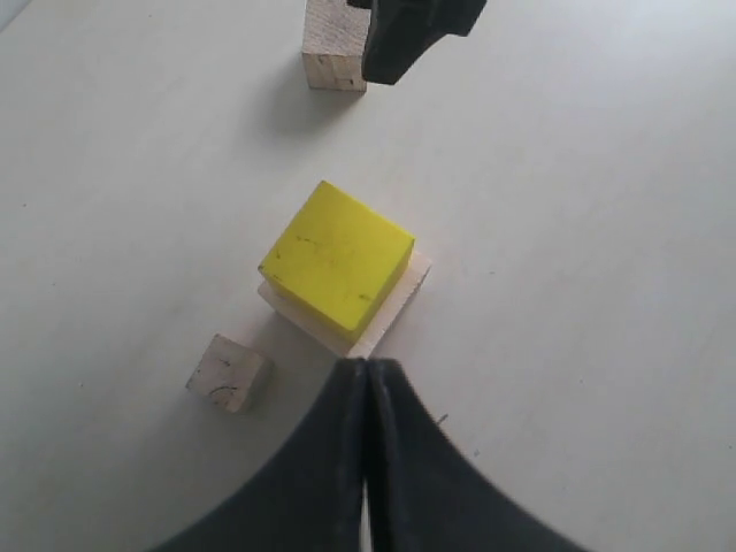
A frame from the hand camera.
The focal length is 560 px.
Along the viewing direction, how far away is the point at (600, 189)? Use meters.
0.450 meters
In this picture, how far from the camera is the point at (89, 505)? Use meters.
0.388 meters
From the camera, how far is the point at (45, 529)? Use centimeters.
38.4 centimeters
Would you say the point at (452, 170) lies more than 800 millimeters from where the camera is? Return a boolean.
False
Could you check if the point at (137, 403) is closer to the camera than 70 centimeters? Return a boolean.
True
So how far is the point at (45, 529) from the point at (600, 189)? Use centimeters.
47.0 centimeters
